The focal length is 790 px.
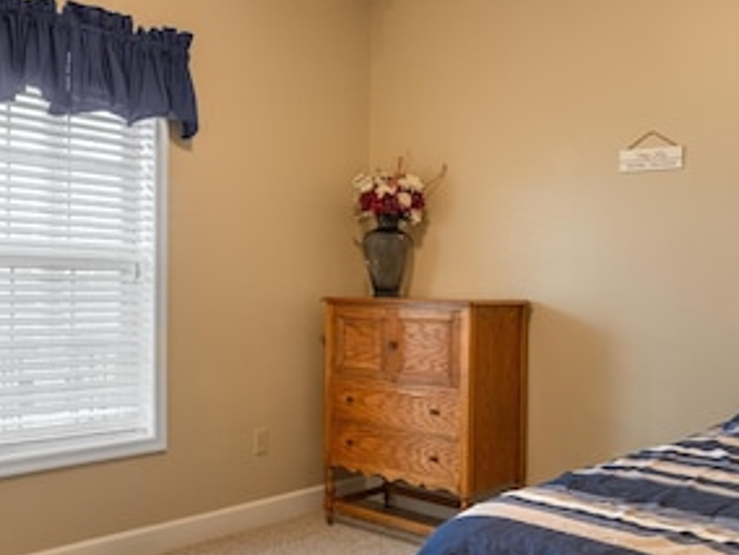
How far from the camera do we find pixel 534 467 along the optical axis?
3745 millimetres

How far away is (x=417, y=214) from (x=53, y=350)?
1.88 m

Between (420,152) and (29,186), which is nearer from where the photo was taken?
(29,186)

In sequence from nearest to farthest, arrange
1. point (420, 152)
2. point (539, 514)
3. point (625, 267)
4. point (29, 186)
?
point (539, 514)
point (29, 186)
point (625, 267)
point (420, 152)

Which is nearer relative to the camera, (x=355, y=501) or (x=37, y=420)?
(x=37, y=420)

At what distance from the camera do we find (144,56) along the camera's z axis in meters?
3.24

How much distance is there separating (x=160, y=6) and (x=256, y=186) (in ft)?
2.93

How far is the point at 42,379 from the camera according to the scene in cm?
300

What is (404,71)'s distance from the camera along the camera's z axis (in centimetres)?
428

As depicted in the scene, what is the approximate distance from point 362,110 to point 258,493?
6.88 feet

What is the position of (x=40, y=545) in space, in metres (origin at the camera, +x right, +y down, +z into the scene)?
(-1.28, 1.04, 2.93)

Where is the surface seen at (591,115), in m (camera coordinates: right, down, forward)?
(0.96, -0.70, 3.63)

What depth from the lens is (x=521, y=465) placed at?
3.75 m

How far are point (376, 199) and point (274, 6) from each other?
3.44 ft

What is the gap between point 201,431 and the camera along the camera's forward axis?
3522 mm

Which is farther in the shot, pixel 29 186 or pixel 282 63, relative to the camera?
pixel 282 63

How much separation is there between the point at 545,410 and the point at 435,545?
86.6 inches

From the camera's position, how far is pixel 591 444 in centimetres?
358

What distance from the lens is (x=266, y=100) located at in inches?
151

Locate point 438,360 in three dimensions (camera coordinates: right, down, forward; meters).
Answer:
(0.29, 0.37, 3.47)

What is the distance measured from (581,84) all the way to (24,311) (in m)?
2.56

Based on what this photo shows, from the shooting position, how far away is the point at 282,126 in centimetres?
390

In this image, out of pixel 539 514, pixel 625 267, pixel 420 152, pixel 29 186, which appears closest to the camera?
pixel 539 514
